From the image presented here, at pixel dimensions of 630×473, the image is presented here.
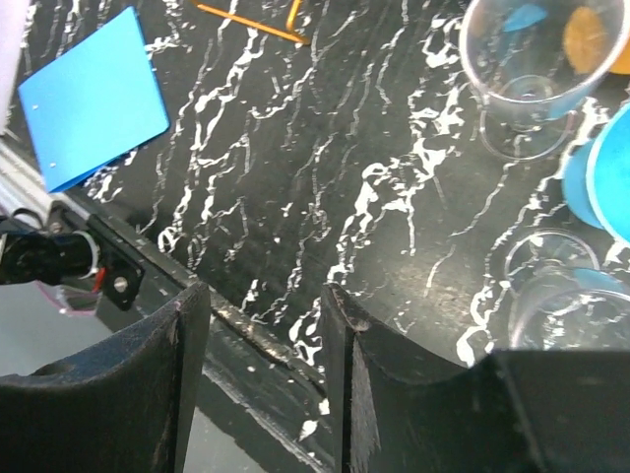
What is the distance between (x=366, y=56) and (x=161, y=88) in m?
0.25

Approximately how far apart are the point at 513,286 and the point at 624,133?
171mm

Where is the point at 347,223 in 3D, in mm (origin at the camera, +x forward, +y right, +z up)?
(418, 31, 13)

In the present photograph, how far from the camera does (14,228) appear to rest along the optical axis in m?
0.46

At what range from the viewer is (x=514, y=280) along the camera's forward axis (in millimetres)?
364

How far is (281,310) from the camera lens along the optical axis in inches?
18.04

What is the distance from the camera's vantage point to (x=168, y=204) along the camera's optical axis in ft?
1.68

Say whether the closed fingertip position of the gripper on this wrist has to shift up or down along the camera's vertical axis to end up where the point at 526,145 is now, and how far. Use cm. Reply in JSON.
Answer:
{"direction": "up", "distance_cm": 9.2}

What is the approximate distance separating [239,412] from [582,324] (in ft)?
1.18

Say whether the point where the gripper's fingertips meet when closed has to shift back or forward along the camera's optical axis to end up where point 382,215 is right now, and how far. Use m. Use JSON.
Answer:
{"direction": "forward", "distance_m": 0.256}

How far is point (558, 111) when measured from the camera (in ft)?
0.63

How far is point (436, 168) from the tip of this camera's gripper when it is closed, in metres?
0.28

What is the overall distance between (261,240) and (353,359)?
383 mm

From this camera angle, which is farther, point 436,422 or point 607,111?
point 607,111

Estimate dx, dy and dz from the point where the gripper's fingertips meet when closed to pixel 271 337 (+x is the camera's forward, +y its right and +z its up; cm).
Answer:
(32.0, -3.1, -9.2)

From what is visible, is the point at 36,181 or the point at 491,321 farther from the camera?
the point at 36,181

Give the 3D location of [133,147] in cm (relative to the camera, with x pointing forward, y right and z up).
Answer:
(51.8, -22.7, 11.1)

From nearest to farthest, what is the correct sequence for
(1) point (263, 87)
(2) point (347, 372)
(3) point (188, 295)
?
(2) point (347, 372)
(3) point (188, 295)
(1) point (263, 87)

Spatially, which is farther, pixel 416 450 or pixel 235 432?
pixel 235 432

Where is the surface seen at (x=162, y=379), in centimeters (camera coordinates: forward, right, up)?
(8.7, -3.2, -3.0)

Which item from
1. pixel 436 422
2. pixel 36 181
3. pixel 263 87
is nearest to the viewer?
pixel 436 422

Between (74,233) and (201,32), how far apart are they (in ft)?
1.02

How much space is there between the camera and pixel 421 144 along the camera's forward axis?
0.38m

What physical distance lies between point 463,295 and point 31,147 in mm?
637

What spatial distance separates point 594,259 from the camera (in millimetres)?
339

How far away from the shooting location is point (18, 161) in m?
0.64

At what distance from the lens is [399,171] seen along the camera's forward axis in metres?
0.39
